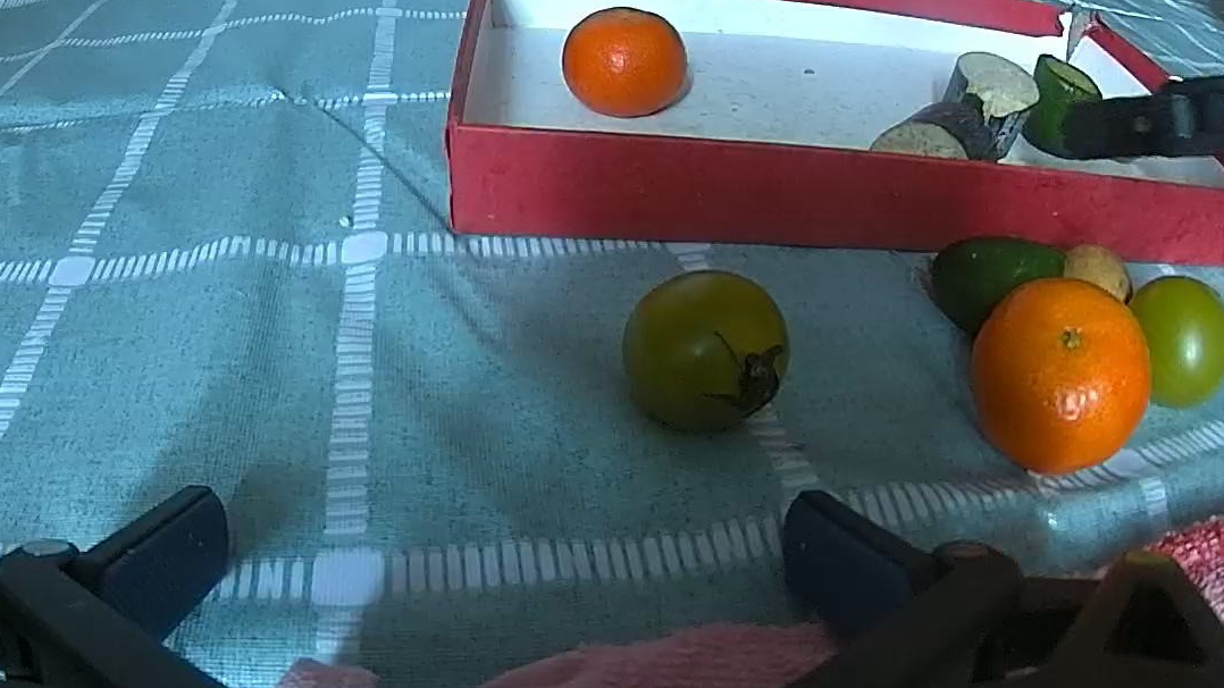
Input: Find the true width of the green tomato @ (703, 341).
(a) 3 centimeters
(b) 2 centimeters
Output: (a) 3 centimeters
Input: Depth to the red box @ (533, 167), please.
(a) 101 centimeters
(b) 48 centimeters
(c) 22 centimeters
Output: (c) 22 centimeters
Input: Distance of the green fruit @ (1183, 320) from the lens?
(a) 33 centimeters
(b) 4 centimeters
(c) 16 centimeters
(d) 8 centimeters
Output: (c) 16 centimeters
